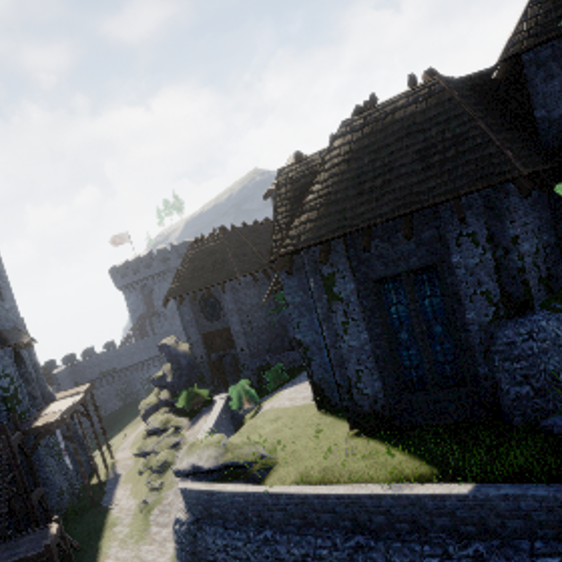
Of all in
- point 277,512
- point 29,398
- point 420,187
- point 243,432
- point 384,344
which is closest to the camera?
point 277,512

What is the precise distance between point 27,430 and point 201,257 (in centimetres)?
1752

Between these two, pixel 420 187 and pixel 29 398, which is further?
pixel 29 398

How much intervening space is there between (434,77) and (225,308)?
25.1 meters

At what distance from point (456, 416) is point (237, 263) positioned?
2488 cm

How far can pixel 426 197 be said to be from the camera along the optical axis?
17.6 metres

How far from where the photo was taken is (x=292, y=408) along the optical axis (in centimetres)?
2621

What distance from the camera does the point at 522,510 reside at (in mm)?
12925

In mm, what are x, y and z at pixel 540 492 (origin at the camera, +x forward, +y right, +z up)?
(12745, 4943, -4163)

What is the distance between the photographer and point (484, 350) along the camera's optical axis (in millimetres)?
17462

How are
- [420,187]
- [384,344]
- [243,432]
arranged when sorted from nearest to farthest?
1. [420,187]
2. [384,344]
3. [243,432]

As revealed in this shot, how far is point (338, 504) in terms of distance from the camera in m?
15.4

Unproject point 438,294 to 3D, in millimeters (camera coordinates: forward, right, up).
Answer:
(18265, 4097, -516)

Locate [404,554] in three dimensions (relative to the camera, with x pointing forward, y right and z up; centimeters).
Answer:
(1404, 273, -614)

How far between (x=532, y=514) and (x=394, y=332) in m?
7.21

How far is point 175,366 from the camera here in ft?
148

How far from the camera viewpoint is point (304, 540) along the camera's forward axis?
15.7m

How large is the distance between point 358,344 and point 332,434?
10.6 feet

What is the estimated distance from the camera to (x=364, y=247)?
18326mm

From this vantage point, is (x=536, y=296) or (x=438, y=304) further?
(x=438, y=304)

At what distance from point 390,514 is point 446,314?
5962 mm

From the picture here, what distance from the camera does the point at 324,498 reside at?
51.2ft
